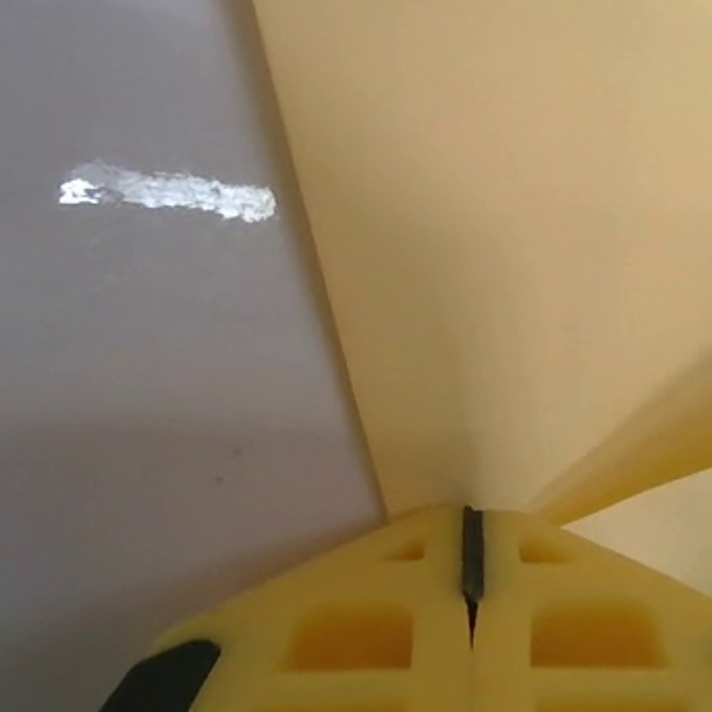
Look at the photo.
Distance of the thin yellow paper sheet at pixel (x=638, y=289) from the gripper fingertips? Answer in a sentence.
It's 3.8 centimeters.

